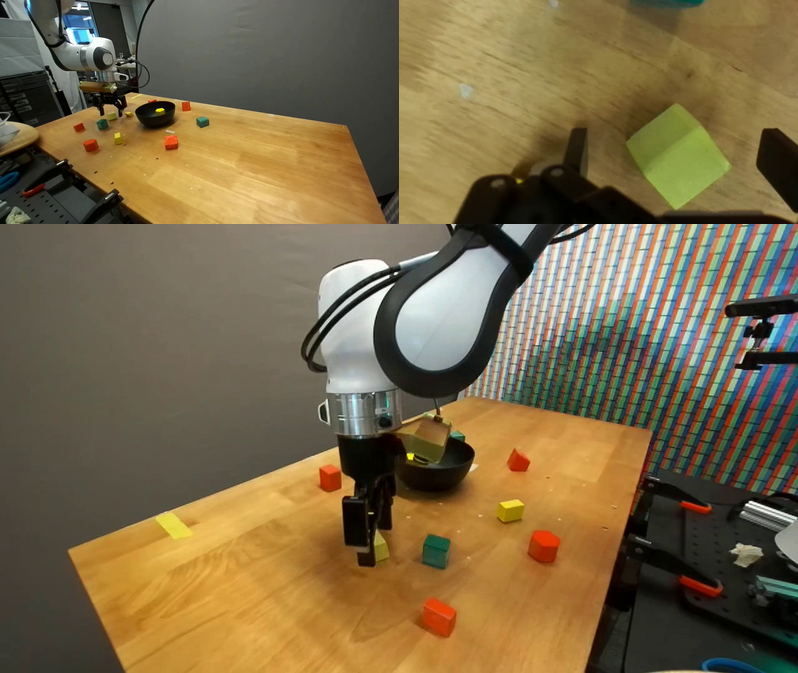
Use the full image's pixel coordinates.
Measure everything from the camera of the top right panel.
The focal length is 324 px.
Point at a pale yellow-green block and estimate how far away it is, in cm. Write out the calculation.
Location: (683, 162)
Opposite edges: (651, 121), (703, 190)
Apparent size = √((703 − 651)² + (190 − 121)²) = 86 px
True size ≈ 4.0 cm
Depth = focal length × true size ÷ apparent size = 324 × 4.0 ÷ 86 = 15.1 cm
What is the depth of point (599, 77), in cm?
16.0
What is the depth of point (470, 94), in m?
0.15
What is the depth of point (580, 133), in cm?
14.6
